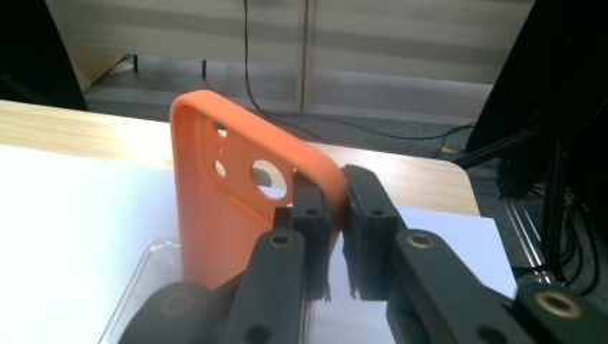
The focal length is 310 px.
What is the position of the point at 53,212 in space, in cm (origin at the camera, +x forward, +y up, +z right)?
(28.0, -3.7, -22.6)

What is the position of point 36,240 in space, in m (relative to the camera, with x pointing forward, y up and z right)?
(0.260, -0.057, -0.224)

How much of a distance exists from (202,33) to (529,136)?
1.322 m

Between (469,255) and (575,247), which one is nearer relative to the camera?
(469,255)

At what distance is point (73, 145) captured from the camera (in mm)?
377

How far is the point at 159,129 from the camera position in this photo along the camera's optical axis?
0.406 meters

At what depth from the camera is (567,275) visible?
3.466ft

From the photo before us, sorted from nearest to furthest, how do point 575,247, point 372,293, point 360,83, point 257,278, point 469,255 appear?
point 257,278, point 372,293, point 469,255, point 575,247, point 360,83

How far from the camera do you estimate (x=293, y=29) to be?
1260 millimetres

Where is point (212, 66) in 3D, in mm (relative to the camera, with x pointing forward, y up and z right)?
(1920, 656, -555)

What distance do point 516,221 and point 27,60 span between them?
1.930 metres

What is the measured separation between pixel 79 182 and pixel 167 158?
90 mm

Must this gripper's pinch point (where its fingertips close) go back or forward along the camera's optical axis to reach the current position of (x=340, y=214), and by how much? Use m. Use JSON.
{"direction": "back", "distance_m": 0.019}

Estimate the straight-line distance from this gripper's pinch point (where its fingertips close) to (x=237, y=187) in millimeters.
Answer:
50

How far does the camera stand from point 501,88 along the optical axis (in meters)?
1.025

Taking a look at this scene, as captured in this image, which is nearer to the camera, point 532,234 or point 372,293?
point 372,293

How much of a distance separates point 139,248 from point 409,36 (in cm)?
127.2

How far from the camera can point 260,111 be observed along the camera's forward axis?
163.0 cm

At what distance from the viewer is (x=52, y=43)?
108.0cm

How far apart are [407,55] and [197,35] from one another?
88.6 cm

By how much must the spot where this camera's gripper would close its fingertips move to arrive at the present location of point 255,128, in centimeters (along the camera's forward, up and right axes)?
(-0.1, 2.4, -2.6)

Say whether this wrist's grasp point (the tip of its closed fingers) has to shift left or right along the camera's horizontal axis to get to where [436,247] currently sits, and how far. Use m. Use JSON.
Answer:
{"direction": "right", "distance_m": 0.020}

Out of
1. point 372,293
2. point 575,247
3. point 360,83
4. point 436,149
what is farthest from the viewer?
point 360,83

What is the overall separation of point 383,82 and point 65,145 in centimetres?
172.3

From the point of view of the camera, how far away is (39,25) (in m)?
1.033

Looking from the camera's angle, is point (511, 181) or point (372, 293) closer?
point (372, 293)

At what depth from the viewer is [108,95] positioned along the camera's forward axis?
5.467ft
